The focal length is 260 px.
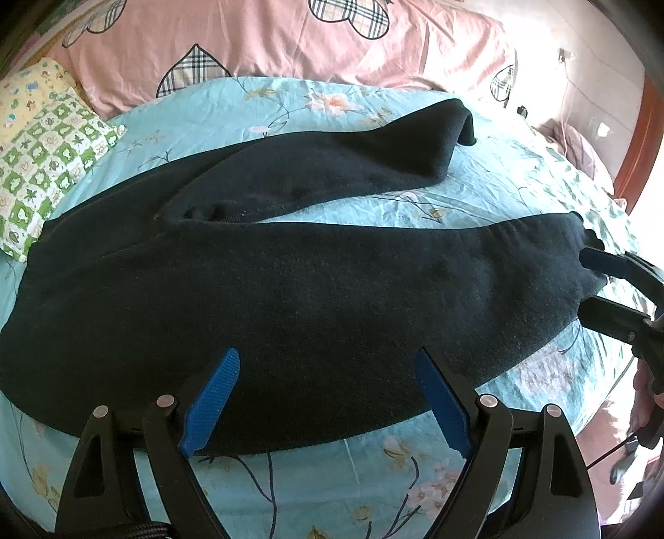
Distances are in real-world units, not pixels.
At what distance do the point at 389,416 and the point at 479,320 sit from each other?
88 mm

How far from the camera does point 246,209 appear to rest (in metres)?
0.204

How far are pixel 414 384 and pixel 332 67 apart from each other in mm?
625

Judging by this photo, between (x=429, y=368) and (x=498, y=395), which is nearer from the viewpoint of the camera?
(x=429, y=368)

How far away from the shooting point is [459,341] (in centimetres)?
14.0

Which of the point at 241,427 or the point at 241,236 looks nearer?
the point at 241,427

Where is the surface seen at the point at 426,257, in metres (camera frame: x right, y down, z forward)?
(0.074, -0.015, 0.178)

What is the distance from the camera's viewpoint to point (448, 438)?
70 mm

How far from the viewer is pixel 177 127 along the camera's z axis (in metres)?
0.334

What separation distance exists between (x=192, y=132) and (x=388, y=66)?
48.6 cm

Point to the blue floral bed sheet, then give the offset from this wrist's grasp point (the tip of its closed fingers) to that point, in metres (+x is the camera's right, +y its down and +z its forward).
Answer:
(373,477), offset (0.024, 0.065, -0.032)

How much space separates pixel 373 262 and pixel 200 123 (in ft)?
1.286

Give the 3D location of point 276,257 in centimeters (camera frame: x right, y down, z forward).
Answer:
(-3.3, -1.4, 17.0)

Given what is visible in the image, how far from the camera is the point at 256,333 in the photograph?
0.459 feet

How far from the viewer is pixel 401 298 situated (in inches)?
6.18

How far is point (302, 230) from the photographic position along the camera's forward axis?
0.182 metres

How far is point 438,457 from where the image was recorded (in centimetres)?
10.2

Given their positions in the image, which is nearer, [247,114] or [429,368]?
[429,368]
